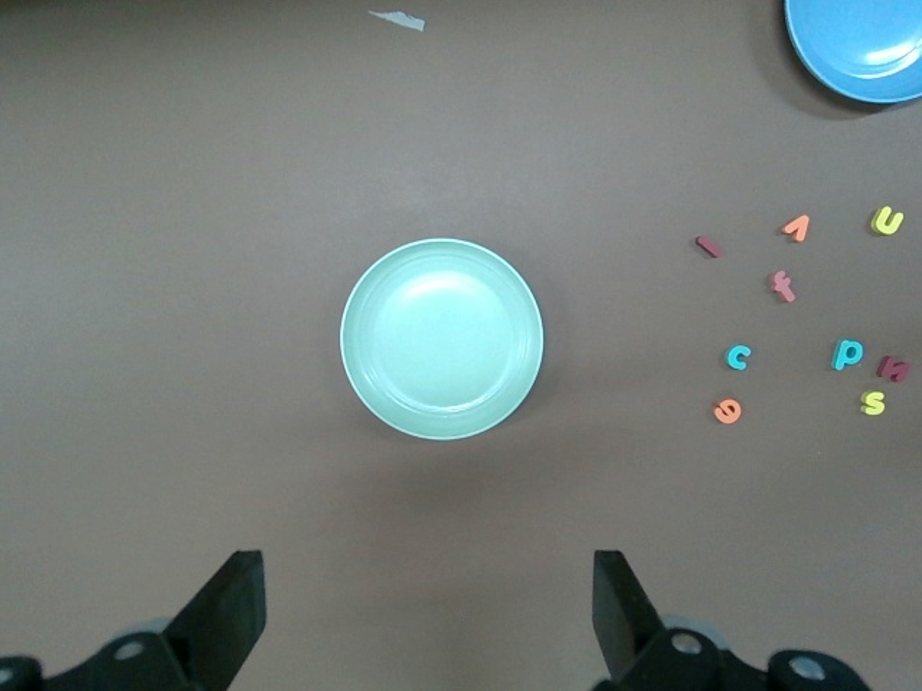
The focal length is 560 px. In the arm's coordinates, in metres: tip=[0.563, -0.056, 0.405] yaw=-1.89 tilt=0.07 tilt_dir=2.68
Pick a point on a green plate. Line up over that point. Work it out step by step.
Green plate: at (440, 334)
Spot straight below the gripper: (459, 350)
Offset right in the image ≈ -0.019 m
Offset up in the image ≈ 0.016 m
Image right, in the arm's axes = (cos(yaw), sin(yaw)) = (cos(-1.89), sin(-1.89)) = (-0.314, -0.949)
Image up, in the arm's axes = (-sin(yaw), cos(yaw)) = (0.949, -0.314)
Move = offset right * image right + offset up * image up = -0.019 * (-0.314, -0.949) + 0.016 * (0.949, -0.314) = (0.021, 0.013) m
Target = tip + move = (0.563, -0.056) + (0.021, 0.013) = (0.584, -0.043) m
Distance to move = sqrt(0.021^2 + 0.013^2) = 0.025 m
Lined up before moving (within 0.02 m)? 0.025 >= 0.02, so no
